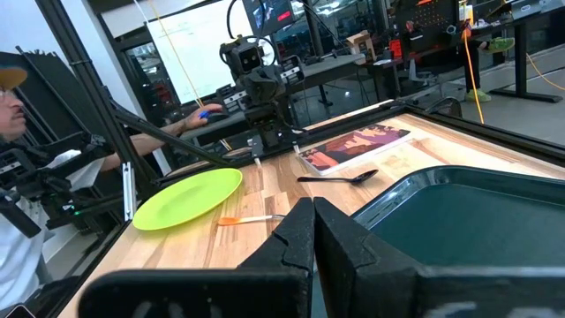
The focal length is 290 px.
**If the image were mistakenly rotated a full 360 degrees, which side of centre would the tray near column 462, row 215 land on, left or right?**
right

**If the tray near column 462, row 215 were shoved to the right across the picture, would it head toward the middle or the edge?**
the edge

